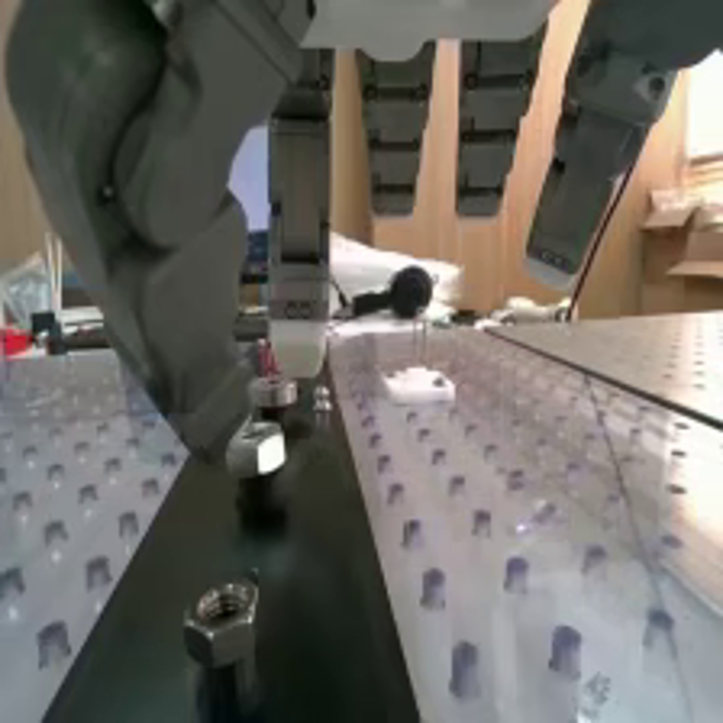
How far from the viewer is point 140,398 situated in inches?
11.66

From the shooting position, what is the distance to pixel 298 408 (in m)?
0.239

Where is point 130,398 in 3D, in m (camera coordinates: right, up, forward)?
(-0.159, -0.020, 0.298)

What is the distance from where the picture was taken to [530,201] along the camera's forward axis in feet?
8.969

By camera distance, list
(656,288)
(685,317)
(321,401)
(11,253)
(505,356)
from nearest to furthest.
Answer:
(321,401) → (505,356) → (685,317) → (11,253) → (656,288)

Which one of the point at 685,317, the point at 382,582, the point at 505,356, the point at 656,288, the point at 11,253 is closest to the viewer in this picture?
the point at 382,582

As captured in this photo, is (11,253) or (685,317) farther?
(11,253)

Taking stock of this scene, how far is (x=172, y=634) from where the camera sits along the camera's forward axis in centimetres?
9.9

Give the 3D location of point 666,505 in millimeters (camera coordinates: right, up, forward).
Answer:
(104, -38, 152)

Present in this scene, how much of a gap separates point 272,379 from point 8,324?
1.337 m

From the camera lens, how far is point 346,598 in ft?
0.351

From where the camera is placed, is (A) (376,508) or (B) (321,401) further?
(B) (321,401)

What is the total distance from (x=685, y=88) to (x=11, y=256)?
412.5 cm

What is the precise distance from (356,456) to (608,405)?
5.80 inches

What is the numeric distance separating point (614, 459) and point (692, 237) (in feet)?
9.983

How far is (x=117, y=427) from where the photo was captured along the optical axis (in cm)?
24.7

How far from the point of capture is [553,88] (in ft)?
8.835

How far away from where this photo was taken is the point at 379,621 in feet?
0.328

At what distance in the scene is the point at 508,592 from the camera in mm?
117

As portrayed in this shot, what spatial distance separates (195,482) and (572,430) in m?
0.173

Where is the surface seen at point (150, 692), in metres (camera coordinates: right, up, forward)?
(-0.042, -0.049, 0.086)

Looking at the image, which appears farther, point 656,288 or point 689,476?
point 656,288

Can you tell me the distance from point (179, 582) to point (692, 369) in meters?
0.344
